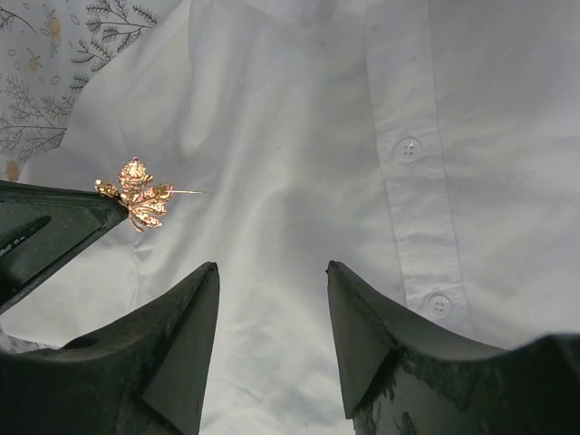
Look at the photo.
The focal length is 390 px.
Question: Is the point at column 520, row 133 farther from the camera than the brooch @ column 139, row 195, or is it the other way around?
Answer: The brooch @ column 139, row 195, by depth.

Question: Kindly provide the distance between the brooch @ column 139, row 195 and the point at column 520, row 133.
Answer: Around 18.5 centimeters, point to point.

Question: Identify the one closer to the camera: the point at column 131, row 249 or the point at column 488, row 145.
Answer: The point at column 488, row 145 is closest.

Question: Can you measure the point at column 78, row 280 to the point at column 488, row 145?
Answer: Somewhere around 27.1 centimeters.

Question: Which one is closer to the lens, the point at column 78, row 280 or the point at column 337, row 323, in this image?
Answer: It looks like the point at column 337, row 323 is nearer.

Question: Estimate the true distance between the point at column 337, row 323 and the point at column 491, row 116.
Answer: 11.2 centimeters or so.

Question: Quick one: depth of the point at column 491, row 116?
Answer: The camera is 16.9 centimeters from the point at column 491, row 116.

